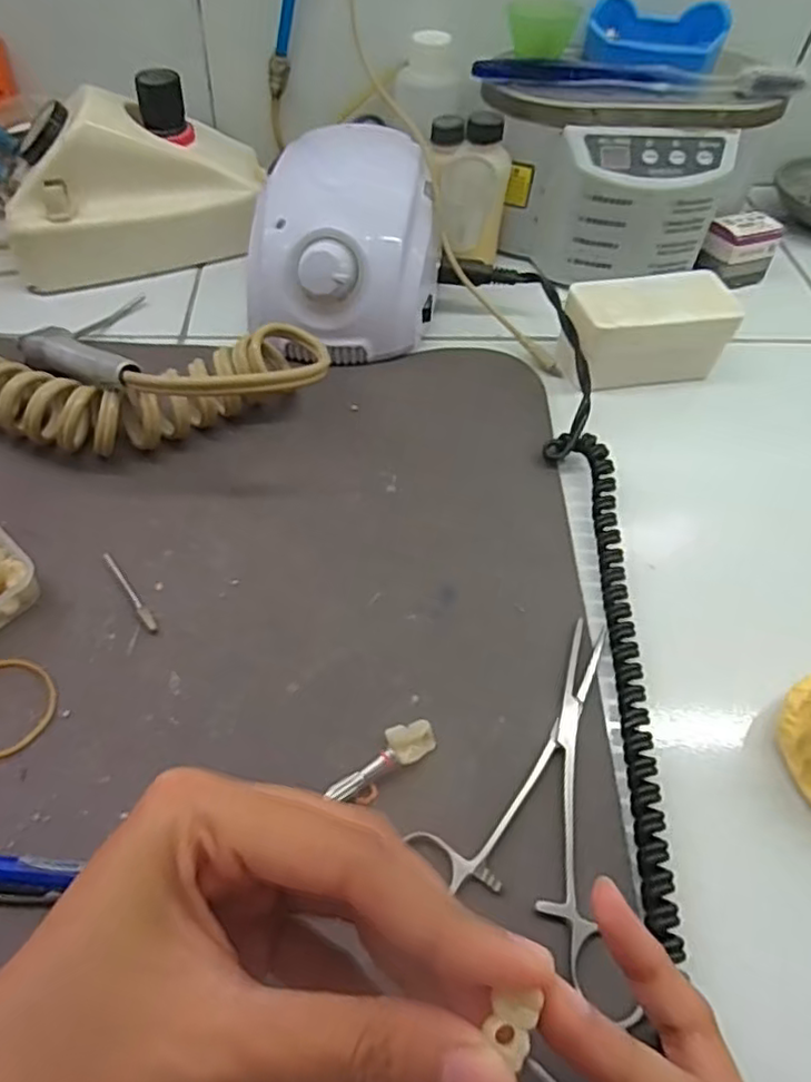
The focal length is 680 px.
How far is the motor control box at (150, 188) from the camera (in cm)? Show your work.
Endpoints: (8, 200), (257, 198)
Physical span ≈ 15.9 cm
Span in the image = √((257 - 8)² + (200 - 198)²) = 249 px
Depth = focal length × physical span / span in the image = 680 × 15.9 / 249 = 43.4 cm
